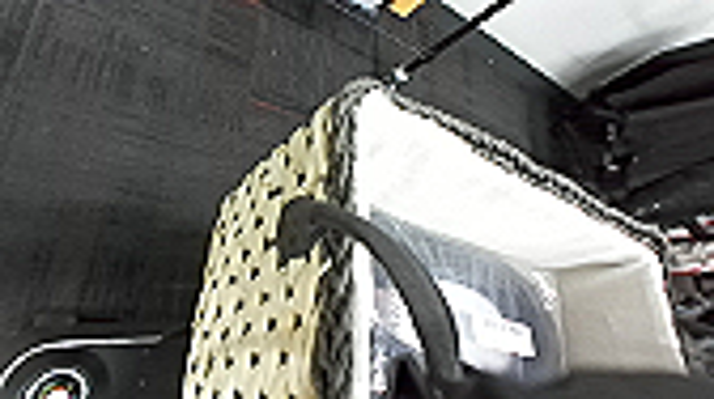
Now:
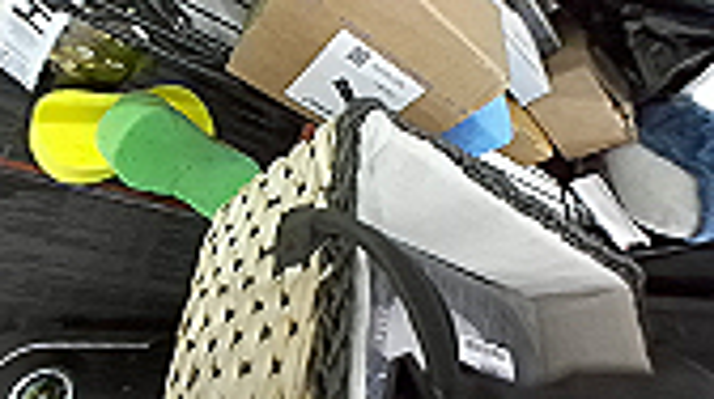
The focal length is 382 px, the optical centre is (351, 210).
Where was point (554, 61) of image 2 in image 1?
out of view
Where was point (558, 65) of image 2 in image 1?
out of view
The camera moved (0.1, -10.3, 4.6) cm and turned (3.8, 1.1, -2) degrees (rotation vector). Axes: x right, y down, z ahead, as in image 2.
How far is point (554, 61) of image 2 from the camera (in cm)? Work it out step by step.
Match in image 1: out of view, so can't triangulate
Depth ≈ 39.7 cm
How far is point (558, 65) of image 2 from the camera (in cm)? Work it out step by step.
Match in image 1: out of view, so can't triangulate
Depth ≈ 39.1 cm
